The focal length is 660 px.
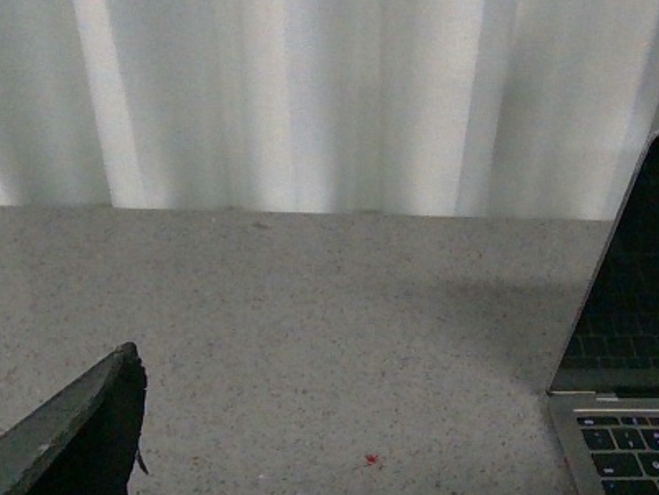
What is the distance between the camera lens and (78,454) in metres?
0.079

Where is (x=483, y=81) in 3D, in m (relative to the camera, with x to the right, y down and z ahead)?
(0.133, -0.143, 0.558)

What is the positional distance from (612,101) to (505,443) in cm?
33.5

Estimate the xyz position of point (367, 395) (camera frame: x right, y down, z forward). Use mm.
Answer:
(25, 98, 439)

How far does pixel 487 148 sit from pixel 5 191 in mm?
457

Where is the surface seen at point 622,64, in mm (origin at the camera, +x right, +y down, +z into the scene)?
(254, -158, 554)

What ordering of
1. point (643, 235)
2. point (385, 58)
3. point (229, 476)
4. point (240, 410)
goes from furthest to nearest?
1. point (385, 58)
2. point (240, 410)
3. point (229, 476)
4. point (643, 235)

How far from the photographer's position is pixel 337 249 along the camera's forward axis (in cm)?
58.8

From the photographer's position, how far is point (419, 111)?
0.582m

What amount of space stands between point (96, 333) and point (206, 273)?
103 mm

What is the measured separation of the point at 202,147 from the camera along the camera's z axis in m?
0.620

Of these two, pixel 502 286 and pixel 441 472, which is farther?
pixel 502 286

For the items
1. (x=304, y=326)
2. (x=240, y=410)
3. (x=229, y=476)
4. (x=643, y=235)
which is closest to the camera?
(x=643, y=235)

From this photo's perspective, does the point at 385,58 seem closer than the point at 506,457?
No

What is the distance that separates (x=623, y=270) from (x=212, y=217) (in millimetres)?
388

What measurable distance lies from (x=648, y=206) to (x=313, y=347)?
24.8cm

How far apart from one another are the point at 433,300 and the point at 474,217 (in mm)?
146

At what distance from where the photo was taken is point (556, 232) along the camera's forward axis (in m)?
0.622

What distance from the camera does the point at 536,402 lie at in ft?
1.438

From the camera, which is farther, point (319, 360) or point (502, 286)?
point (502, 286)

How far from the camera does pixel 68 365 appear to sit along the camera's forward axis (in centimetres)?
45.5

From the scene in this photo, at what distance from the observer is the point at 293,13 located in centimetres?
52.6

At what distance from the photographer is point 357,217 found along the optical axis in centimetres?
63.5
